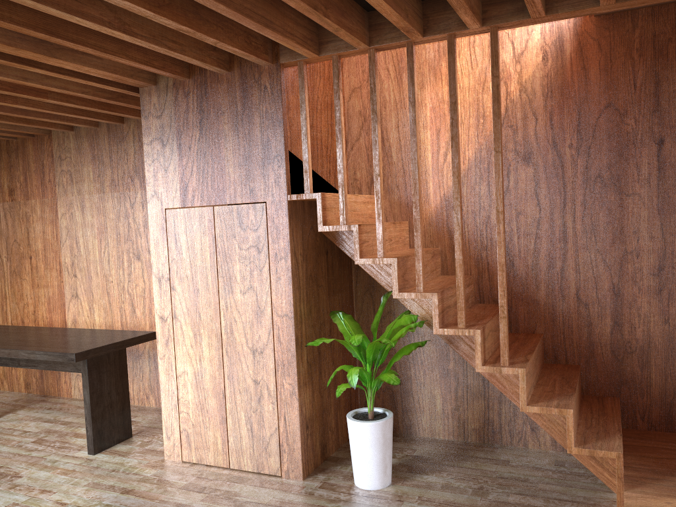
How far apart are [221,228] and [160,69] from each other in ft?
3.00

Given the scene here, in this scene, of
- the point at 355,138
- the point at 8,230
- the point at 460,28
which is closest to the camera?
the point at 460,28

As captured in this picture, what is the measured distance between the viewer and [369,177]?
386 centimetres

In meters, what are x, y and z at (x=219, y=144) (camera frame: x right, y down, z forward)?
(-0.73, -0.64, 3.33)

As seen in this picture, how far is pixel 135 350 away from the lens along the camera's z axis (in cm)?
481

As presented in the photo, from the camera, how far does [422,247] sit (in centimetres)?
294

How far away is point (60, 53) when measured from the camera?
2.88 meters

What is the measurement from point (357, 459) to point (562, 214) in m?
1.81

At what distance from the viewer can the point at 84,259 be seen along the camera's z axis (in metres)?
4.96

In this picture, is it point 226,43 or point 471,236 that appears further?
point 471,236

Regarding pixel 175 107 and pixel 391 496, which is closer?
pixel 391 496

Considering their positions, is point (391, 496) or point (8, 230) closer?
point (391, 496)

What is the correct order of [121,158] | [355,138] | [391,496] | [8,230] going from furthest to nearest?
[8,230]
[121,158]
[355,138]
[391,496]

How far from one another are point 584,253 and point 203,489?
8.26ft

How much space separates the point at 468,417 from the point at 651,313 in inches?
49.2

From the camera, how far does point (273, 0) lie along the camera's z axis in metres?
2.63

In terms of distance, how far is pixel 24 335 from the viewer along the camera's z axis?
4264 mm

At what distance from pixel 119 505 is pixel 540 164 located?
2991 millimetres

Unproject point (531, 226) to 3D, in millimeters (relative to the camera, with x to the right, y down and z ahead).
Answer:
(1087, -178, 3468)

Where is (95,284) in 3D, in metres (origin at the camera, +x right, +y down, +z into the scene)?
(-2.12, 0.23, 4.93)

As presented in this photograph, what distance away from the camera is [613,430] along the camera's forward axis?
2857 millimetres

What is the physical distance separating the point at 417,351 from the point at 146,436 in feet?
6.53

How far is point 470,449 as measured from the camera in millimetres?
3586
